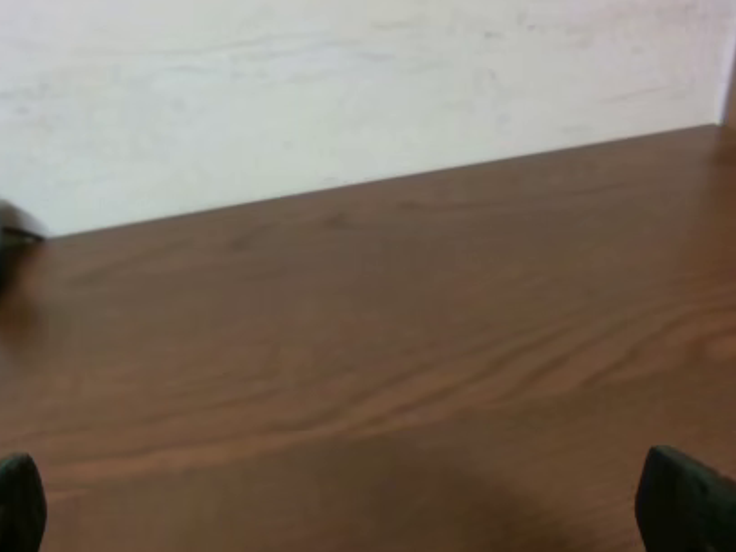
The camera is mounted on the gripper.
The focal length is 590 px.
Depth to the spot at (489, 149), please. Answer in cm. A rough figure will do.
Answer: 61 centimetres
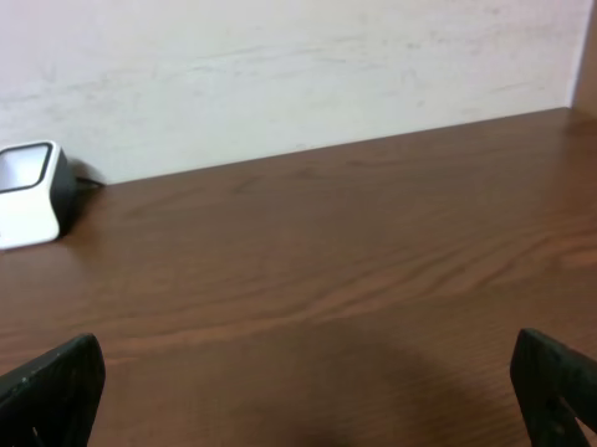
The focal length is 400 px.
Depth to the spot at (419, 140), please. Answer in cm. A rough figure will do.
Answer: 58 centimetres
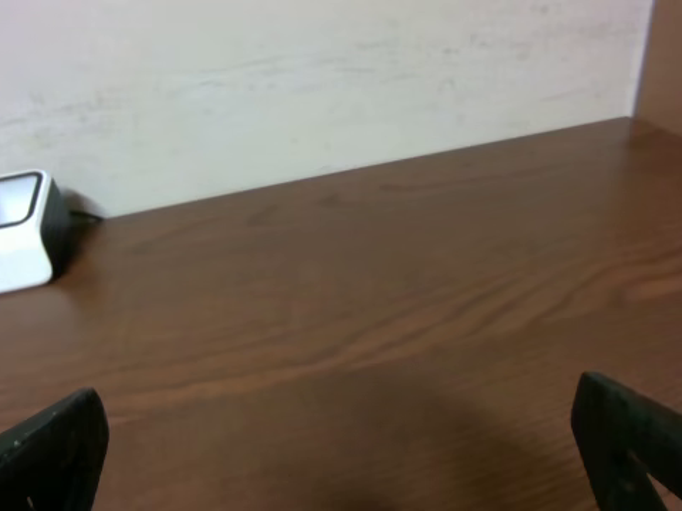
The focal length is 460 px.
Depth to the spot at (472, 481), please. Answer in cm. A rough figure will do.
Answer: 25 centimetres
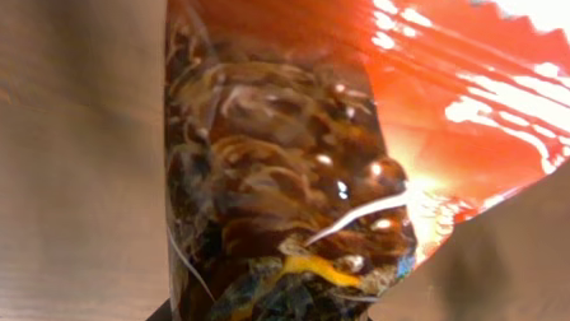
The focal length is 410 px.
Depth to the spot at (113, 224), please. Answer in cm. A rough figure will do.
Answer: 36 centimetres
